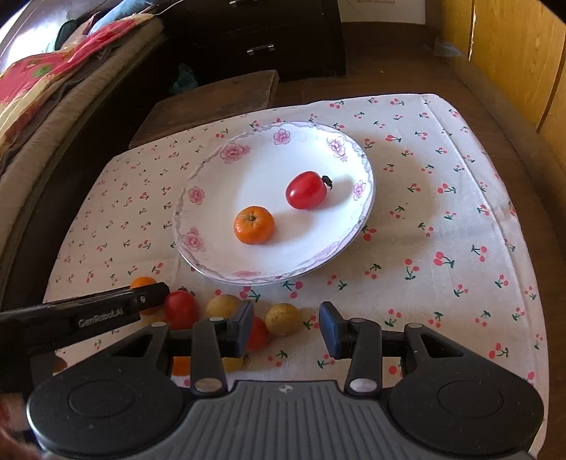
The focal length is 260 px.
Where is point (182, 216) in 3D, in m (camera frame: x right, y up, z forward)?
(-0.098, 0.029, 0.238)

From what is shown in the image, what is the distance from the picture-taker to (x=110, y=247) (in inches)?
11.12

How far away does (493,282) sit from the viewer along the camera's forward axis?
16.3 cm

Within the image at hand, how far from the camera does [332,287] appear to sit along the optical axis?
0.201 metres

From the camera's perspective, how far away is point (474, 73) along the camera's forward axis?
59.1 cm

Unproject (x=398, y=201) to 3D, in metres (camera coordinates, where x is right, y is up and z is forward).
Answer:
(0.103, 0.041, 0.223)

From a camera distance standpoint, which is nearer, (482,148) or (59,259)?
(482,148)

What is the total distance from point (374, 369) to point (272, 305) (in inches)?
5.77

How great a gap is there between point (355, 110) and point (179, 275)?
28.6 cm

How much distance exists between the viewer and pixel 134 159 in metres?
0.378

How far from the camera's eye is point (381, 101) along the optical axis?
29.6 centimetres

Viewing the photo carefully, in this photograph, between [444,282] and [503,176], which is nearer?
[444,282]

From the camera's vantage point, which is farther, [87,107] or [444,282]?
[87,107]

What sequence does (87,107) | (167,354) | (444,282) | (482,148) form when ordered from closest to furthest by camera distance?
(167,354)
(444,282)
(482,148)
(87,107)

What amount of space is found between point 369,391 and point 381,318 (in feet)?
0.448

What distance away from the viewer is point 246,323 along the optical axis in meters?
0.111

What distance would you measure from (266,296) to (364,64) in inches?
40.36

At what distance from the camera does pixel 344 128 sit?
290 mm

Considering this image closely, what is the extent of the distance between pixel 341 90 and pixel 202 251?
2.596 feet

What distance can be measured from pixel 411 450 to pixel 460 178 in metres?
0.258

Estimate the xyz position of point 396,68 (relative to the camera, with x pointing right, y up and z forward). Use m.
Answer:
(0.428, 0.689, 0.785)

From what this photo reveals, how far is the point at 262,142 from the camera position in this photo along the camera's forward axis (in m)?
0.278

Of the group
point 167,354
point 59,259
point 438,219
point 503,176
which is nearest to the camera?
point 167,354
